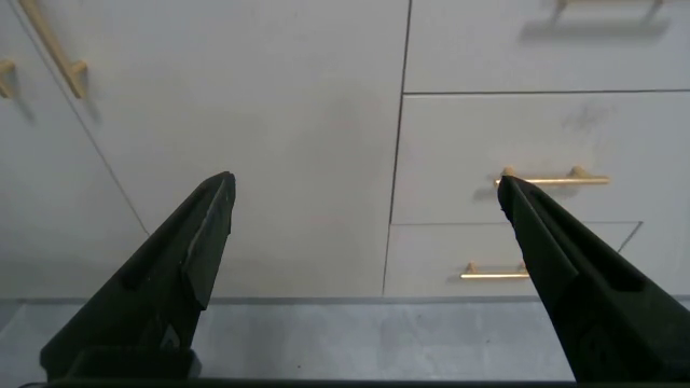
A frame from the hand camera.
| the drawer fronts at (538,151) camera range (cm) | 46.7 |
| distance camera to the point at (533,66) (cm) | 38.7 |
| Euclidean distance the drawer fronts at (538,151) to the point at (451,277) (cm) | 29.8 |
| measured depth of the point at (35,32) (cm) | 36.3 |
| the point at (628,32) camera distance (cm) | 36.5 |
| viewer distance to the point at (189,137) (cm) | 45.1 |
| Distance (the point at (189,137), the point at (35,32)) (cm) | 17.8 |
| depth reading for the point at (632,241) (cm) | 59.9 |
